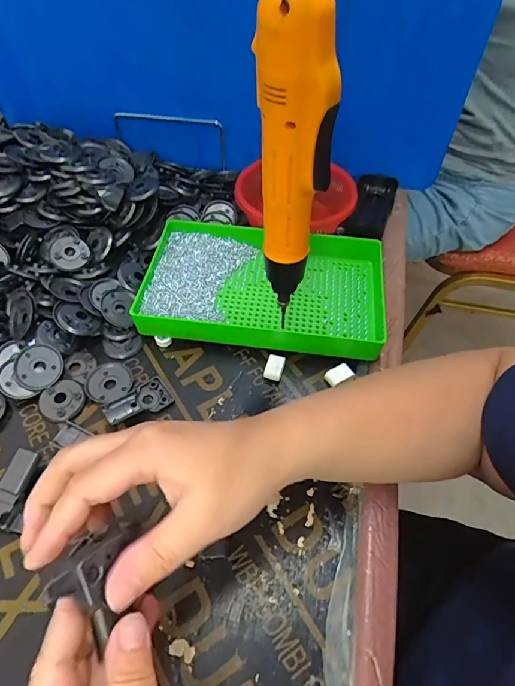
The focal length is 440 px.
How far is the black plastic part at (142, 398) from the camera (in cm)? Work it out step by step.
Opposite edges: (108, 424), (167, 388)
Real span ≈ 6.3 cm
Apparent span = √((167 − 108)² + (424 − 388)²) = 69 px
Distance from the camera = focal length × real span / apparent span = 440 × 6.3 / 69 = 40.2 cm
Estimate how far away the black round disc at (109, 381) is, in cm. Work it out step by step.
Opposite edges: (85, 384), (132, 384)
Real span ≈ 4.5 cm
Apparent span = 132 − 85 = 47 px
Distance from the camera = focal length × real span / apparent span = 440 × 4.5 / 47 = 42.1 cm
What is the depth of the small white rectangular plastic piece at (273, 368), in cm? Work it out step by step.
Opposite edges: (278, 355), (270, 381)
Real span ≈ 2.6 cm
Apparent span = √((278 − 270)² + (381 − 355)²) = 27 px
Distance from the camera = focal length × real span / apparent span = 440 × 2.6 / 27 = 42.4 cm
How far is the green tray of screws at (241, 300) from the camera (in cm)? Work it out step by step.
Opposite edges: (135, 295), (387, 323)
Real span ≈ 27.6 cm
Apparent span = √((387 − 135)² + (323 − 295)²) = 254 px
Distance from the camera = focal length × real span / apparent span = 440 × 27.6 / 254 = 47.8 cm
